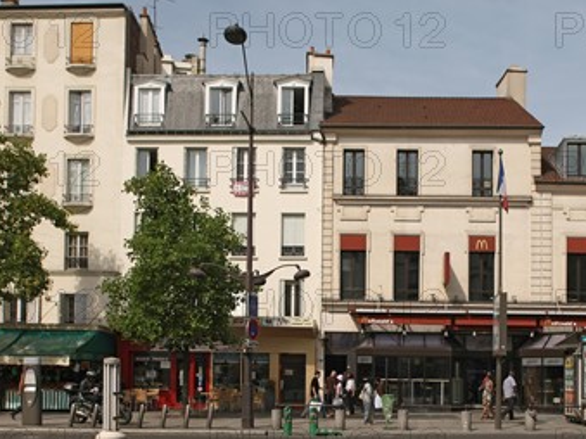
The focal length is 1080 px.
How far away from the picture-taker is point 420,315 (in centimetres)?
4113

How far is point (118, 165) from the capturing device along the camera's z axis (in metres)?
43.3

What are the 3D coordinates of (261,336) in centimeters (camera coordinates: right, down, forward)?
(-119, 450, 4206)

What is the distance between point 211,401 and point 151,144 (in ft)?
47.6

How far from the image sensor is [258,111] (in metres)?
43.9

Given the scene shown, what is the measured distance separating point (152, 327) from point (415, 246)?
11.0m

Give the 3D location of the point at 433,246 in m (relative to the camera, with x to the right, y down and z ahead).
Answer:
(5.41, 1.04, 41.68)

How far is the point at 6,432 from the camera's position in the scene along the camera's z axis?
28.6 metres

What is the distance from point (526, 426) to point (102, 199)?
20.4 metres

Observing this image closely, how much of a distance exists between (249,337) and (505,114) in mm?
19253

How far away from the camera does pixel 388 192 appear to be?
1658 inches

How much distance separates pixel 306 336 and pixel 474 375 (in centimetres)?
660

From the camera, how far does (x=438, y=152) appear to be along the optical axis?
138 ft

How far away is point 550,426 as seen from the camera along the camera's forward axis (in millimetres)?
31833

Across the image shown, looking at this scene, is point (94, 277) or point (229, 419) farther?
point (94, 277)

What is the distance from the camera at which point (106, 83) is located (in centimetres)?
4354

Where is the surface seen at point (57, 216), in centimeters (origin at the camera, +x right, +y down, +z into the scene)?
(-787, -9, 3721)

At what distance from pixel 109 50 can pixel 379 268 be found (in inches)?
539

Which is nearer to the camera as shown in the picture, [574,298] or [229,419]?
[229,419]

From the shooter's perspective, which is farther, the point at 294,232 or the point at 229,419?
the point at 294,232

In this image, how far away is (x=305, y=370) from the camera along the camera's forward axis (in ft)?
137
